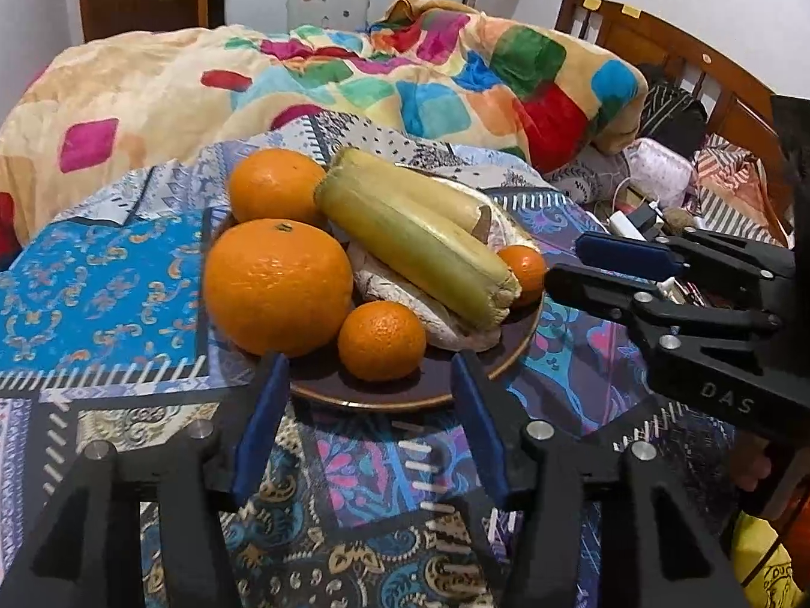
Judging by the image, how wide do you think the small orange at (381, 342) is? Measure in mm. 36 mm
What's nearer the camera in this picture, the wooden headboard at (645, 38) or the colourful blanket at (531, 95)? The colourful blanket
